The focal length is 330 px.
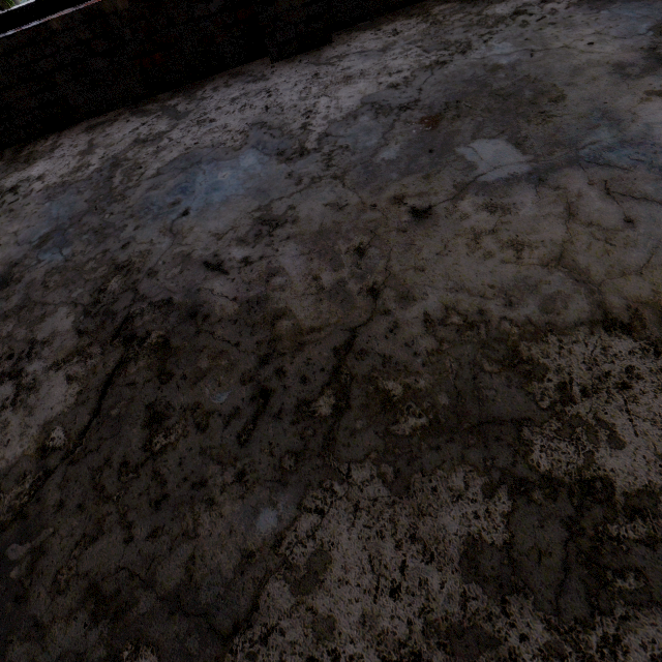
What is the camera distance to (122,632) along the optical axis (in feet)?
3.72

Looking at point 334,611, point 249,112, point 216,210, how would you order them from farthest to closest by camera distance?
point 249,112 → point 216,210 → point 334,611

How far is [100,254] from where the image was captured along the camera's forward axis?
2182mm

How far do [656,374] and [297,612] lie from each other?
1.50 m

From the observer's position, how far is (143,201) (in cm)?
240

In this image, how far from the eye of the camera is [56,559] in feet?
4.24

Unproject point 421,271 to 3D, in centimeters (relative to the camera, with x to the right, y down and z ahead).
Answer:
(45, -29, 163)

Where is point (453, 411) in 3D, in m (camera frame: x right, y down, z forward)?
(0.47, 0.31, 1.28)

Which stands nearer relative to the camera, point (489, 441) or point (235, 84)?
point (489, 441)

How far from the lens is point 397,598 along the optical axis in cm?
104

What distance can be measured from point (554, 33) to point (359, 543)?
3.56 metres

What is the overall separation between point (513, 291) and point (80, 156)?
11.9 ft

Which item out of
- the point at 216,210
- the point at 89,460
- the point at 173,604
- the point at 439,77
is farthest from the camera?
the point at 439,77

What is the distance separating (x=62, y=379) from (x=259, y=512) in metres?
1.31

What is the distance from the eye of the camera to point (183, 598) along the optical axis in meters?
1.15

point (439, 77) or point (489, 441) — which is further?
point (439, 77)

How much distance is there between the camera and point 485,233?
1.67 metres

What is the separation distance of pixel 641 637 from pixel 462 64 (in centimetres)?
324

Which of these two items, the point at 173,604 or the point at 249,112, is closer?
the point at 173,604

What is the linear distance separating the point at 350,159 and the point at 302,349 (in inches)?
54.6

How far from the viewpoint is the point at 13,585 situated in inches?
50.1

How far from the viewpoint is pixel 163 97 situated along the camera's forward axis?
3201 mm

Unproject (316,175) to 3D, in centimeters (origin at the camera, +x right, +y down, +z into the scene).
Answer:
(-10, -102, 216)
